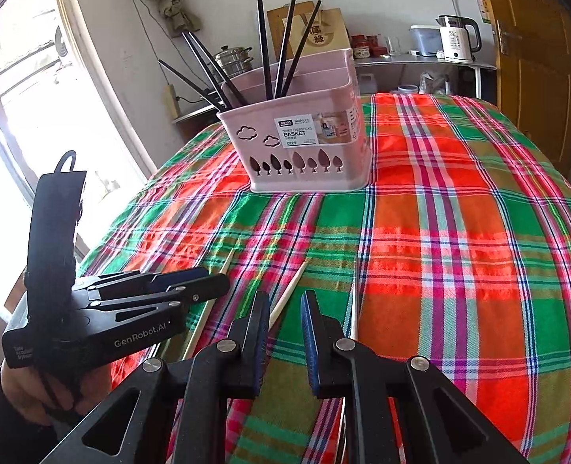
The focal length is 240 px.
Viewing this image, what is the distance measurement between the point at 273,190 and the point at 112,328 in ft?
0.754

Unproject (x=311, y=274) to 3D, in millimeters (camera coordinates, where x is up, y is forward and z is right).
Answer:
(-33, 187, 21)

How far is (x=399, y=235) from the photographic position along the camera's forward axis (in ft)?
0.608

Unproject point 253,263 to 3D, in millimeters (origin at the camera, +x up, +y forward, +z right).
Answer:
(-28, 214, -28)

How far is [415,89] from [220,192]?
1408mm

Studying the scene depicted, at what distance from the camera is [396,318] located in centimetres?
14.0

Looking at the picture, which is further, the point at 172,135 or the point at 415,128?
the point at 172,135

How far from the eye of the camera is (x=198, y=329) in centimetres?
17.9

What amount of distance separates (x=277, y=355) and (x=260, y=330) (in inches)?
3.00

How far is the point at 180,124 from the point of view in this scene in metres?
1.371

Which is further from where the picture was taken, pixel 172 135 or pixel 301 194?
pixel 172 135

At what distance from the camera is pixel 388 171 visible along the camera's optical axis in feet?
0.809

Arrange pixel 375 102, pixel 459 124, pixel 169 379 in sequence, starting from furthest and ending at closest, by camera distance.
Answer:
pixel 375 102 > pixel 459 124 > pixel 169 379

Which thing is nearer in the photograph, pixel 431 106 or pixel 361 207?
pixel 361 207

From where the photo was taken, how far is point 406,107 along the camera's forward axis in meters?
0.384

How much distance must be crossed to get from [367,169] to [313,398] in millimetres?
227

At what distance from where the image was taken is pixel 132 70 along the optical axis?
965 millimetres

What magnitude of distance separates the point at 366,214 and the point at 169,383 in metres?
0.201

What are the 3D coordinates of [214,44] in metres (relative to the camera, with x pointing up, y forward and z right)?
(1.327, 1.281, -0.493)

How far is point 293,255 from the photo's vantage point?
0.680 feet

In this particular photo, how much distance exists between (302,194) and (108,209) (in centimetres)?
327.9

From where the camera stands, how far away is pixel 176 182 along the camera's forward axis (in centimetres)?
41.1

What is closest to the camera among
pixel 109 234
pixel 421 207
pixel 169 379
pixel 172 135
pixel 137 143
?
pixel 169 379
